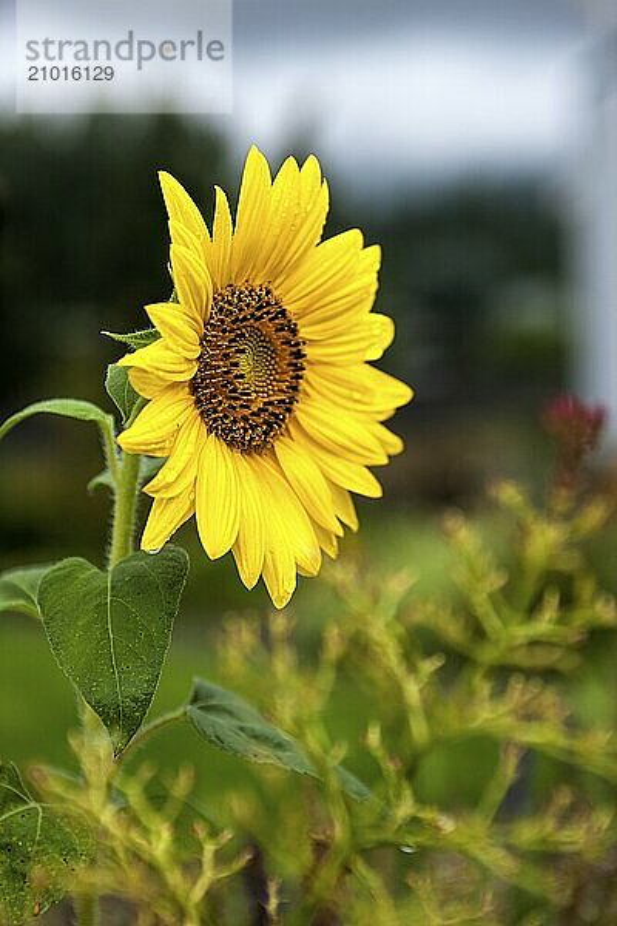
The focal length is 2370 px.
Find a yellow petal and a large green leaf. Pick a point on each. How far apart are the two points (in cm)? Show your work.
Yellow petal: at (250, 215), depth ≈ 77.0 cm
Large green leaf: at (114, 630), depth ≈ 76.9 cm
Difference in the image plane ≈ 14.2 cm
Depth difference = 77.0 - 76.9 = 0.1 cm
Total distance = √(difference in the image plane² + depth difference²) = √(14.2² + 0.1²) = 14.2 cm
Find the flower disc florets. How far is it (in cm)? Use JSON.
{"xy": [247, 368], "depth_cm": 78.7}
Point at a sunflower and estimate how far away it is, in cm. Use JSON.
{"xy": [264, 378], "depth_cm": 78.8}
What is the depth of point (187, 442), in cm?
75.1
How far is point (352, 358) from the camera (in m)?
0.812
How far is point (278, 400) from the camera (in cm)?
80.6
